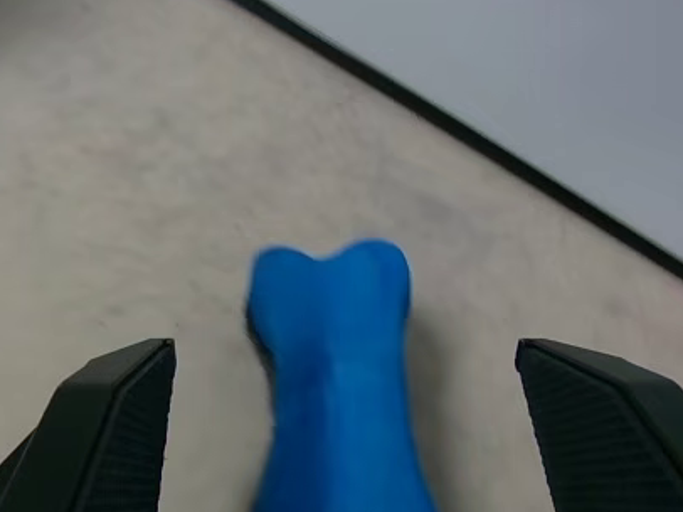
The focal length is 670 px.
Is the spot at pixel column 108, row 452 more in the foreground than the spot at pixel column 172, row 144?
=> yes
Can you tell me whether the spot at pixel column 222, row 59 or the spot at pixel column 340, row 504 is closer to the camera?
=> It's the spot at pixel column 340, row 504.
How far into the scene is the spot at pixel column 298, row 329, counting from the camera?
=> It's 0.147 m away.
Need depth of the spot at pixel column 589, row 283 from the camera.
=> It's roughly 0.190 m from the lens.
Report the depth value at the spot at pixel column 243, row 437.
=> 0.145 m or so.
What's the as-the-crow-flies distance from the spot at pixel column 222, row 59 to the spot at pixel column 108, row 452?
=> It's about 0.183 m.
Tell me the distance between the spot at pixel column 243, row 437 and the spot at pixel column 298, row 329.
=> Estimated: 0.027 m.
